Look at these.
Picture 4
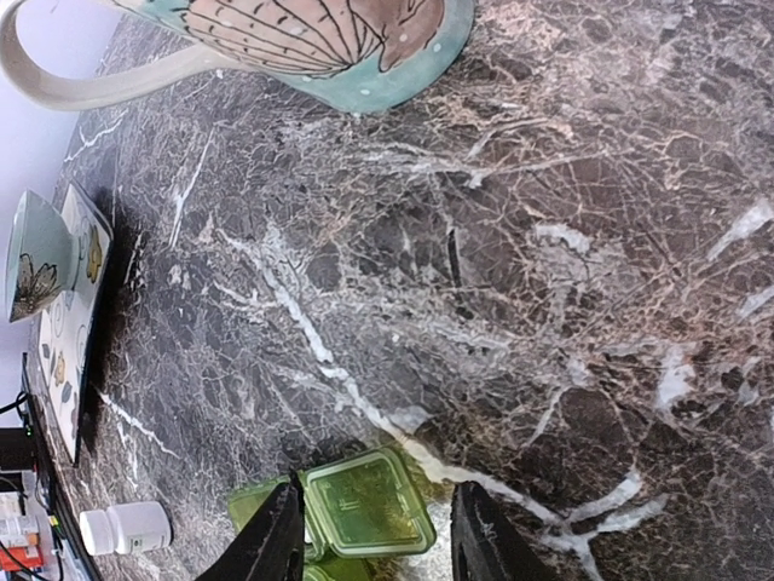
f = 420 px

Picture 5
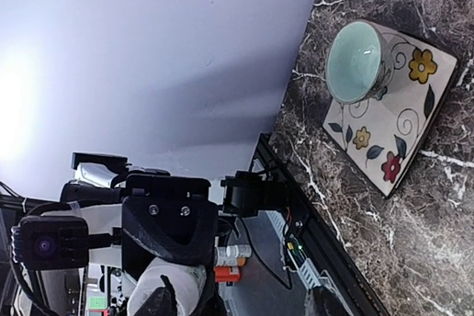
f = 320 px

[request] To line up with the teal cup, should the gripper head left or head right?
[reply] Right.
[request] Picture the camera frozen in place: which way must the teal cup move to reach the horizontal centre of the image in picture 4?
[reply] Right.
